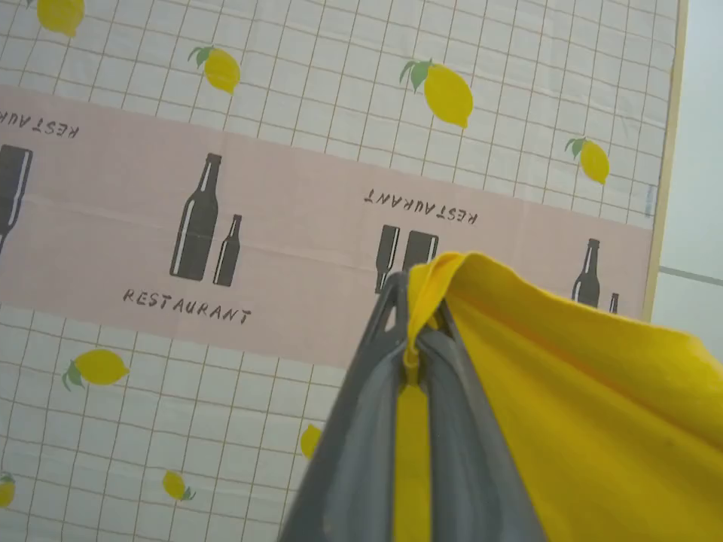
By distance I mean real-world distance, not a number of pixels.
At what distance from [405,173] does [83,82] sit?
0.366 metres

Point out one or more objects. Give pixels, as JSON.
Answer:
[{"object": "garment", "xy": [631, 422]}]

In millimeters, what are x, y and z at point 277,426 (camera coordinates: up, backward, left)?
(-170, -416, 91)

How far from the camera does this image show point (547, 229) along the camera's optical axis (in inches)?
16.45

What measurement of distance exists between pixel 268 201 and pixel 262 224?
27mm

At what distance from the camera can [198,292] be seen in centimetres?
41.2

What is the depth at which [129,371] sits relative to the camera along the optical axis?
1.356 feet

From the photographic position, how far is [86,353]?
41.5cm

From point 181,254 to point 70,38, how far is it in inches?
10.75

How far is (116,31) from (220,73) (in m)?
0.124

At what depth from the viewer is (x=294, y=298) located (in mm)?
413

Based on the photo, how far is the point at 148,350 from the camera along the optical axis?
1.353 ft

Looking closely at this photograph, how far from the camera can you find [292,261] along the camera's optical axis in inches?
16.25

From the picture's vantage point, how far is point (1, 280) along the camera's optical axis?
424 mm

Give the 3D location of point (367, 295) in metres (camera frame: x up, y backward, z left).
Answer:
(-0.027, -0.417, -0.007)
